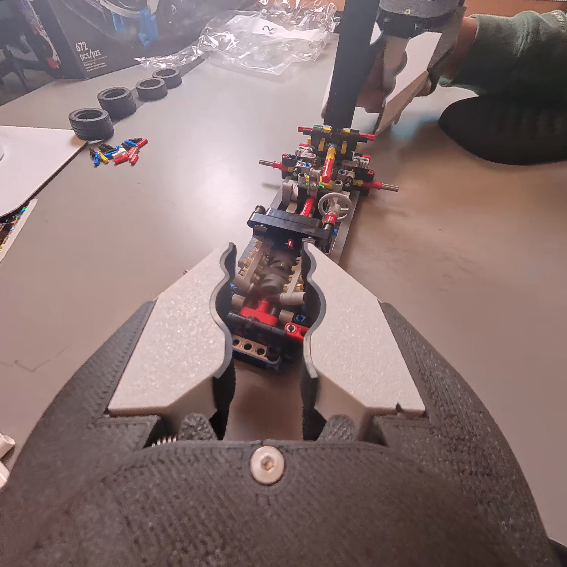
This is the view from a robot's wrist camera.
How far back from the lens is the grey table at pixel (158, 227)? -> From where the picture was taken, the grey table at pixel (158, 227) is about 9.7 in away.
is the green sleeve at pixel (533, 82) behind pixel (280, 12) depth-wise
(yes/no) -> No
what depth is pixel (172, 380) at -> The estimated depth of pixel (172, 380) from the camera is 2.7 in.
